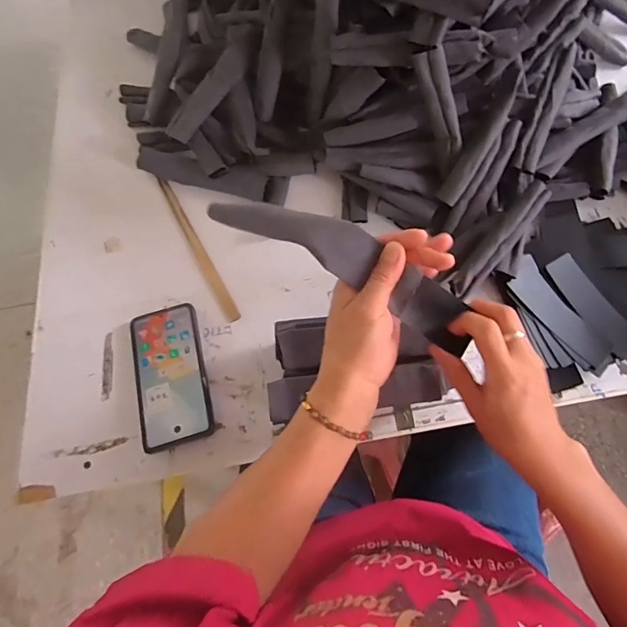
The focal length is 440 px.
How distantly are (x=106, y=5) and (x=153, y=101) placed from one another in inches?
13.70

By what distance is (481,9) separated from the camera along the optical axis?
0.406 meters

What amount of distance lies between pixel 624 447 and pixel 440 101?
1199 millimetres

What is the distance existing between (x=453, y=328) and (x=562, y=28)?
536 millimetres

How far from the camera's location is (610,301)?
54.5 cm

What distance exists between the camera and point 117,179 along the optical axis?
2.170ft

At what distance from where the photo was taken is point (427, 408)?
0.538 meters

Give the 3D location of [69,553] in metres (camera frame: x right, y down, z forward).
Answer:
(-0.607, 0.603, 1.288)

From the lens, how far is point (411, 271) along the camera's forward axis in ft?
1.180

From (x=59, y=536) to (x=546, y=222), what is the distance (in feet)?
4.558

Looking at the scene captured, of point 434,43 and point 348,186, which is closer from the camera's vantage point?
point 434,43

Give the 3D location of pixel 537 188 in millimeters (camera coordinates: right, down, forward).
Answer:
(293, -163, 527)

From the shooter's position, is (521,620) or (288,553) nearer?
(521,620)

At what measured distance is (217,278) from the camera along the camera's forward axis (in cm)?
60.6

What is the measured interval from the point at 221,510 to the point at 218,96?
511 mm

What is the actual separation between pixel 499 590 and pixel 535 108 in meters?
0.535

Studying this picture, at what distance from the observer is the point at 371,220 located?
0.611m

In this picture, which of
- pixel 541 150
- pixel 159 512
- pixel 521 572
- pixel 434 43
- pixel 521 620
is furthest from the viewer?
pixel 159 512

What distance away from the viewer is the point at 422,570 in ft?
1.149

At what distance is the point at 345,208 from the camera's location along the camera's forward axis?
2.019 ft

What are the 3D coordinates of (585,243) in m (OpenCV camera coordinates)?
(0.386, -0.099, 0.571)

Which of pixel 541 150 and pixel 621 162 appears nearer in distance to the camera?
pixel 541 150

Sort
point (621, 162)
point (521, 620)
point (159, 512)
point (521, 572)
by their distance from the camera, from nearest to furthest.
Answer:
point (521, 620) → point (521, 572) → point (621, 162) → point (159, 512)
